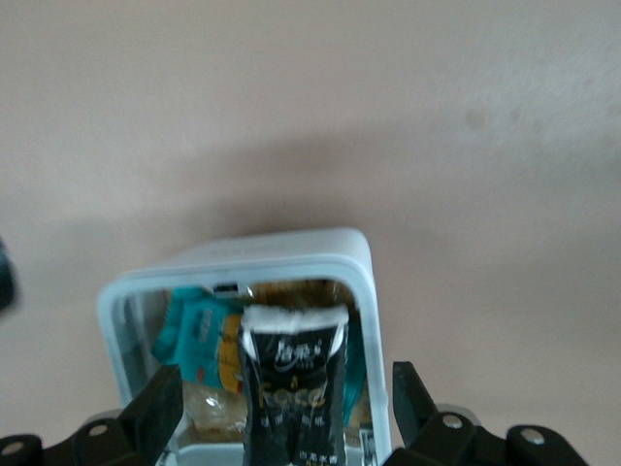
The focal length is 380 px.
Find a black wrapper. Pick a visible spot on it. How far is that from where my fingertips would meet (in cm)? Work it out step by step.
Where the fingertips would meet: pixel (288, 371), depth ≈ 16.4 cm
Black wrapper: pixel (291, 389), depth ≈ 17.9 cm
Forward = object depth - fingertip depth = 17.9 - 16.4 = 1.5 cm
Right of the fingertips ≈ 0.1 cm
Down from the fingertips ≈ 1.5 cm
Straight-line distance = √(forward² + right² + down²) = √(1.5² + 0.1² + 1.5²) = 2.1 cm
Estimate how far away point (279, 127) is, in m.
0.293
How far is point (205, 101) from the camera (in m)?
0.297
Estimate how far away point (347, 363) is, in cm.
19.9
